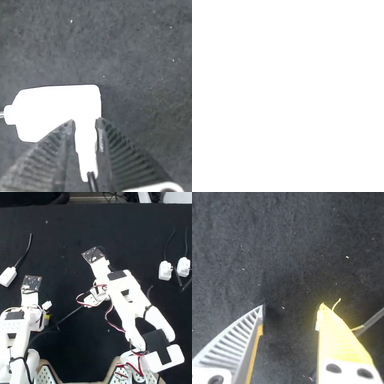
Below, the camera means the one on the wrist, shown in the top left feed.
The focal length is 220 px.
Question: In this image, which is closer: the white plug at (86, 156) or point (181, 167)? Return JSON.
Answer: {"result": "white plug at (86, 156)"}

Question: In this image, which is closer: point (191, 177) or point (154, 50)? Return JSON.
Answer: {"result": "point (154, 50)"}

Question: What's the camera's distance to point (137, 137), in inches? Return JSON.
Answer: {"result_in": 5.7}

